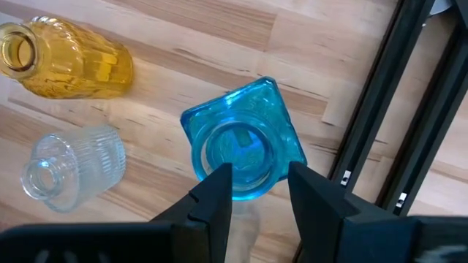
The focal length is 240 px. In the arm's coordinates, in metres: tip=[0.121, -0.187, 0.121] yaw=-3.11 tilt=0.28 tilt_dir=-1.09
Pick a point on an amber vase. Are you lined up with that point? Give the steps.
Amber vase: pixel (69, 62)
Going straight down, the gripper lands at: (262, 166)
Gap right in the picture ≈ -0.136 m
Gap up in the picture ≈ 0.060 m
Picture right, in the arm's axes = (cos(yaw), sin(yaw)) = (cos(-3.11), sin(-3.11)) = (-1.000, -0.032)
Picture up, in the arm's axes = (-sin(yaw), cos(yaw)) = (0.032, -1.000)
Move = gap right · picture right + gap up · picture up = -0.136 · (-1.000, -0.032) + 0.060 · (0.032, -1.000) = (0.138, -0.056) m
New position = tip + move = (0.121, -0.187) + (0.138, -0.056) = (0.259, -0.243) m
Distance to move = √(0.138² + (-0.056)²) = 0.149 m
Lined up (within 0.02 m)? 0.149 ≥ 0.02, so no
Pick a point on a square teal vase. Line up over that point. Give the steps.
Square teal vase: pixel (245, 139)
Going straight down, the gripper lands at: (262, 166)
Gap right in the picture ≈ -0.009 m
Gap up in the picture ≈ 0.013 m
Picture right, in the arm's axes = (cos(yaw), sin(yaw)) = (cos(-3.11), sin(-3.11)) = (-1.000, -0.032)
Picture up, in the arm's axes = (-sin(yaw), cos(yaw)) = (0.032, -1.000)
Move = gap right · picture right + gap up · picture up = -0.009 · (-1.000, -0.032) + 0.013 · (0.032, -1.000) = (0.009, -0.013) m
New position = tip + move = (0.121, -0.187) + (0.009, -0.013) = (0.130, -0.200) m
Distance to move = √(0.009² + (-0.013)²) = 0.016 m
Lined up already (within 0.02 m)? 0.016 < 0.02, so yes
